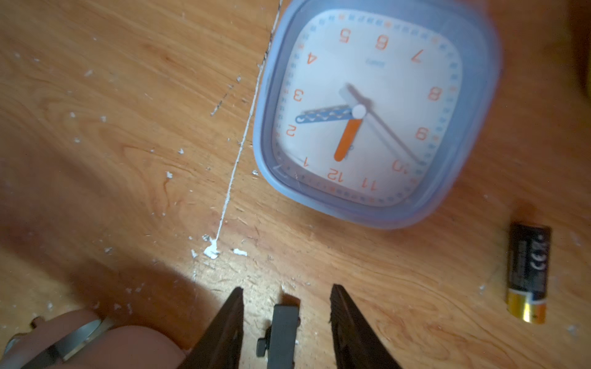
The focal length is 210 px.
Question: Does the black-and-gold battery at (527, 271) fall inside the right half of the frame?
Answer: yes

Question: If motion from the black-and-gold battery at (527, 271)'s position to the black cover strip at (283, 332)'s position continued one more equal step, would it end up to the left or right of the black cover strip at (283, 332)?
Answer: left

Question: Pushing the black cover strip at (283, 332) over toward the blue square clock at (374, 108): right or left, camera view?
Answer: right

